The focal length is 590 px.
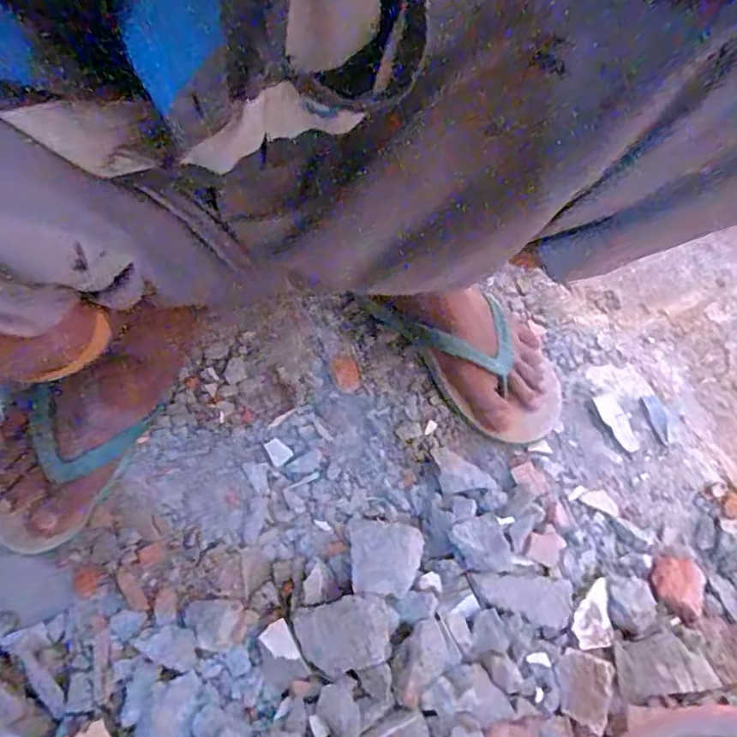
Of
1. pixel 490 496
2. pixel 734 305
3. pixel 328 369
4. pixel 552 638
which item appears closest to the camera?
pixel 552 638

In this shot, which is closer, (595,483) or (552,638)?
(552,638)

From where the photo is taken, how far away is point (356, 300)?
618 millimetres

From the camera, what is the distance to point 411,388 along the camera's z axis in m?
0.589

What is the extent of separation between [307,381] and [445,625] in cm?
25.7

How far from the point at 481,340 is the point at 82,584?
406mm

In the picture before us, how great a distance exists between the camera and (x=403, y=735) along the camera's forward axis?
0.407m

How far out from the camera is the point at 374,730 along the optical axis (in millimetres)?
412

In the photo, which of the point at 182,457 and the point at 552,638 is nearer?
the point at 552,638

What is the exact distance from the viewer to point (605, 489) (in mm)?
552

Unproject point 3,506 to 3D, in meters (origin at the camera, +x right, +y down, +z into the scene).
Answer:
(-0.300, 0.114, 0.485)

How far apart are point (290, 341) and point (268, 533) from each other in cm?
19.7

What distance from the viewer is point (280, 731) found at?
41.6cm

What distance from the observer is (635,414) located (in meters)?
0.587

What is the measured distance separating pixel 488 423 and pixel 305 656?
0.850ft

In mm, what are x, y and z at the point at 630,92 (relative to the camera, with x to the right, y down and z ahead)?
(111, -117, 250)

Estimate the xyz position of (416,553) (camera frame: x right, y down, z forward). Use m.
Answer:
(0.039, 0.150, 0.480)

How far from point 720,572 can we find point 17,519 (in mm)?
602

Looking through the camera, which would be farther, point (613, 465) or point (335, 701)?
point (613, 465)

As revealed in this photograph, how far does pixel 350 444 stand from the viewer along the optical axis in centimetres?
56.3

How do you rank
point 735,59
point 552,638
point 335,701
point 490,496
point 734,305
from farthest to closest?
point 734,305, point 490,496, point 552,638, point 335,701, point 735,59

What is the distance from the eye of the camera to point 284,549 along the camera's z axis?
0.500 meters

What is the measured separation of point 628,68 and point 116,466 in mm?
486
